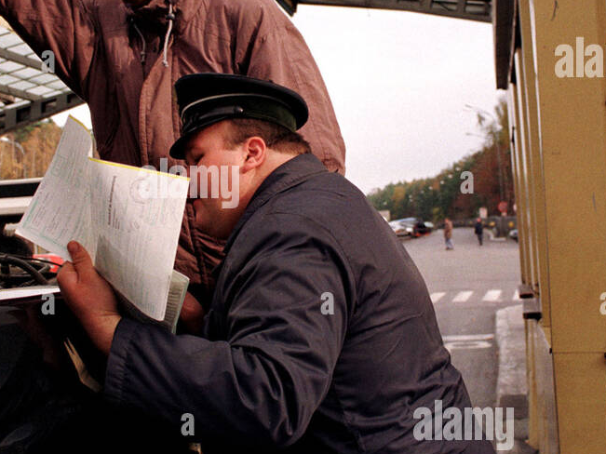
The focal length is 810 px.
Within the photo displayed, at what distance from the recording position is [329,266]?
61.4 inches

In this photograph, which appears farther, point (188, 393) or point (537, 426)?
point (537, 426)

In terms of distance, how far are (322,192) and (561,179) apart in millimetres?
1677

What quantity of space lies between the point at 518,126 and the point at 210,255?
502 cm

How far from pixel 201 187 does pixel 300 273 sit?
1.39 feet

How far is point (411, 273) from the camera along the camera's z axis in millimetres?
1755

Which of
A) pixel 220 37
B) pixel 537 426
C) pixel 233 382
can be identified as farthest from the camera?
pixel 537 426

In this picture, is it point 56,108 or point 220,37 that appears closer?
point 220,37

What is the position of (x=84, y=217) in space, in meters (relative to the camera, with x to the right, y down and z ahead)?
(-0.46, -0.02, 1.67)

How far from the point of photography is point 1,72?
12604 mm

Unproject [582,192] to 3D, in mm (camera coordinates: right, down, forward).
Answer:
(989, -125, 3097)

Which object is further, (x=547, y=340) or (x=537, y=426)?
(x=537, y=426)

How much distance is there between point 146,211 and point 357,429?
580 mm

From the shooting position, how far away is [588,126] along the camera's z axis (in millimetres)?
3088

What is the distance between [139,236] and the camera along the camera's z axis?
1505 millimetres

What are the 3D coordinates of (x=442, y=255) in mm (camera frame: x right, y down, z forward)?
(6696, 1391, 41155)

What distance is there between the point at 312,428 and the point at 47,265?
6.55 feet

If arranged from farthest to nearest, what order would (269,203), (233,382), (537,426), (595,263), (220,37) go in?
1. (537,426)
2. (595,263)
3. (220,37)
4. (269,203)
5. (233,382)

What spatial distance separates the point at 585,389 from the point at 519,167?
455 cm

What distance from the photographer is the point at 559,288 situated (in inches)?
122

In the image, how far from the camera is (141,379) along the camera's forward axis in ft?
4.80

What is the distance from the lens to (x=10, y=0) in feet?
8.26

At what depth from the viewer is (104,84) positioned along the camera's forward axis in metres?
2.71
